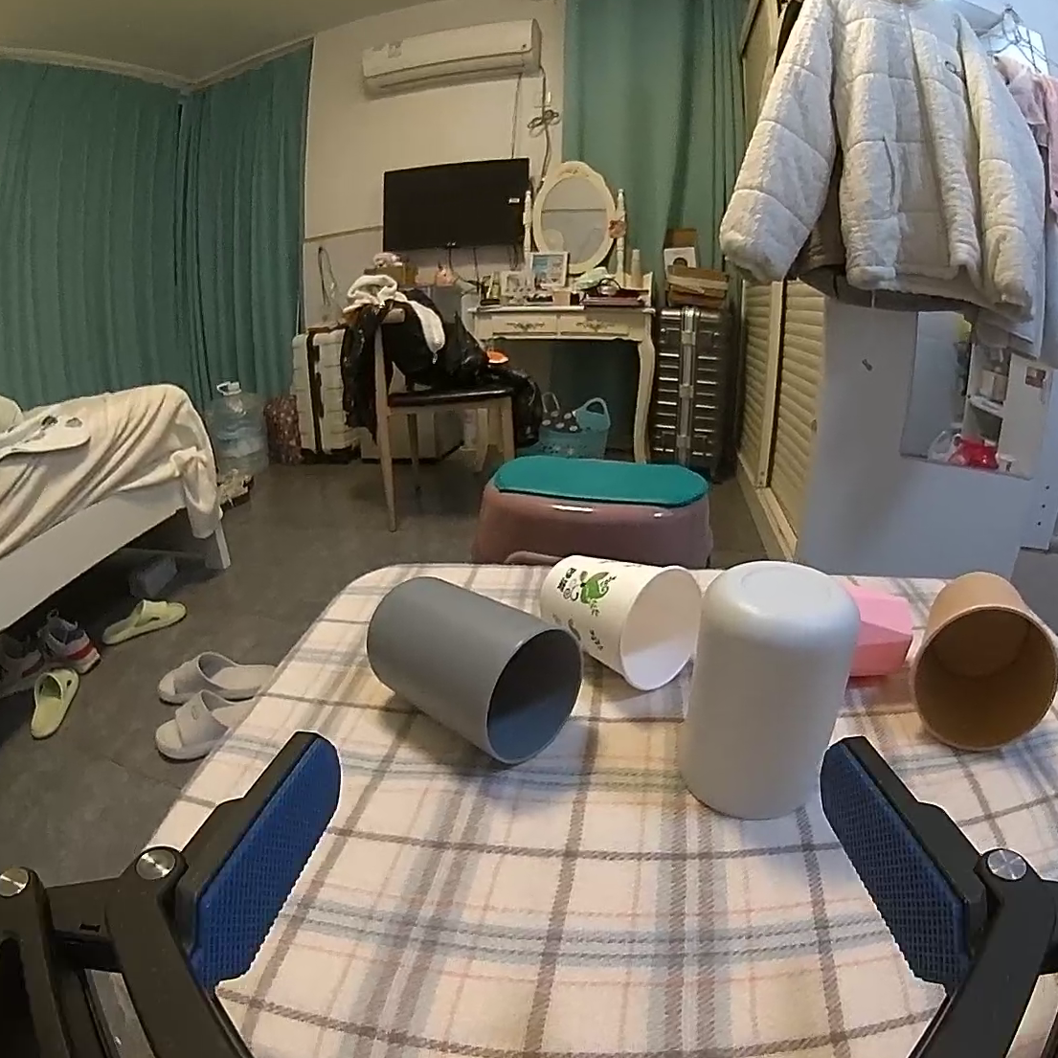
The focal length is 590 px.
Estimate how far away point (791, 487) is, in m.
1.728
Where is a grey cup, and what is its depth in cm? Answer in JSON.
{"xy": [475, 662], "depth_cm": 25.7}
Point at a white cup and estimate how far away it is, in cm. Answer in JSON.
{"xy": [635, 619], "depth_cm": 30.9}
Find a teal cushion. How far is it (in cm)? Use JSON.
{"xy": [533, 476], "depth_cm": 85.2}
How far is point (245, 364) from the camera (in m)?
2.928
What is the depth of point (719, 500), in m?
2.210
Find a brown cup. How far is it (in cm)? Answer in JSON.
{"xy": [985, 666], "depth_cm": 31.3}
